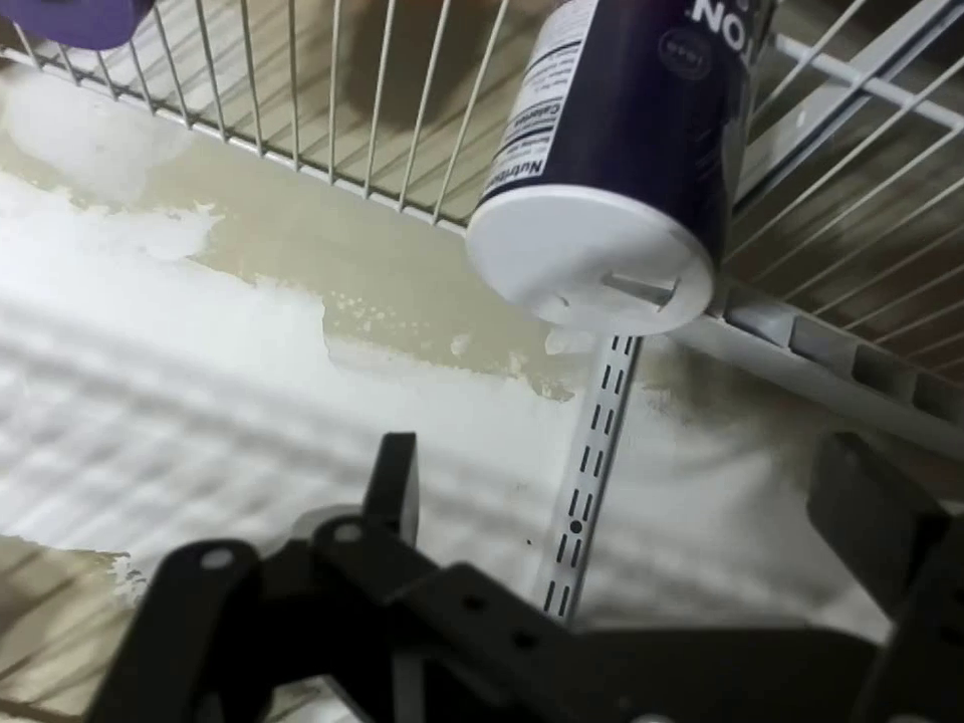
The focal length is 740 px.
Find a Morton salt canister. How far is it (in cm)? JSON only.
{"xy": [601, 214], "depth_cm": 21.5}
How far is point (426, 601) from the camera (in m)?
0.09
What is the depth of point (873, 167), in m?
0.36
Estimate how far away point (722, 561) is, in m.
0.52
